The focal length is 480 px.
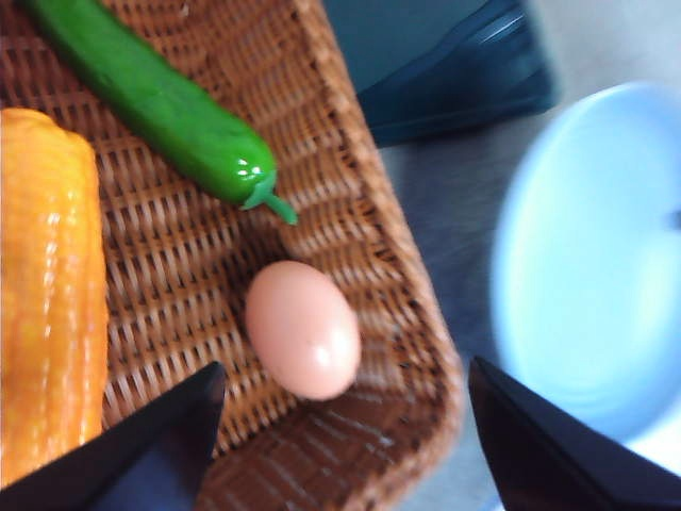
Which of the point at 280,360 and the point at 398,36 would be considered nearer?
the point at 280,360

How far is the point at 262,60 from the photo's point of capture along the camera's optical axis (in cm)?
22.1

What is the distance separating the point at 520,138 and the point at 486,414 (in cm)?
29.8

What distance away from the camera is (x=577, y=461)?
78 millimetres

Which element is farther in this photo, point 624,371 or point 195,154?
point 624,371

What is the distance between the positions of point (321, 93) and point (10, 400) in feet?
0.514

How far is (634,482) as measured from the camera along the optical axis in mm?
72

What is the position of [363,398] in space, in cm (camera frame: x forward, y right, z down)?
(22.3, 0.4, 6.6)

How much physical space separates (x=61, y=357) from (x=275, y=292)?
0.258ft

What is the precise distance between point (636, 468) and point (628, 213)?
319 mm

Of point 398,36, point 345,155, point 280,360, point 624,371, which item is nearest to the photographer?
point 280,360

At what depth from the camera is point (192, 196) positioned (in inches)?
8.56

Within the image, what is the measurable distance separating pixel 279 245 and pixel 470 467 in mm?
177

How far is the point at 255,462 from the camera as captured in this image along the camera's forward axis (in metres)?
0.202

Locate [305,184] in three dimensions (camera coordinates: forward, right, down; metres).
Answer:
(0.222, -0.022, -0.032)

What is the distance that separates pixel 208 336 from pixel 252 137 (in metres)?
0.087

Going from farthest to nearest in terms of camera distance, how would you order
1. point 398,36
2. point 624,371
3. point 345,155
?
point 624,371
point 398,36
point 345,155

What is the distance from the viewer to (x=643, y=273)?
0.356 meters

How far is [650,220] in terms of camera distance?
35.0cm

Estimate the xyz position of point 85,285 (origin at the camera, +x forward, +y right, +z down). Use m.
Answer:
(0.152, -0.084, 0.010)

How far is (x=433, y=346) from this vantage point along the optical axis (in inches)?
8.29

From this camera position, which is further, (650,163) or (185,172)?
(650,163)

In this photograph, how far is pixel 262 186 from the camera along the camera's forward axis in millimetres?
201
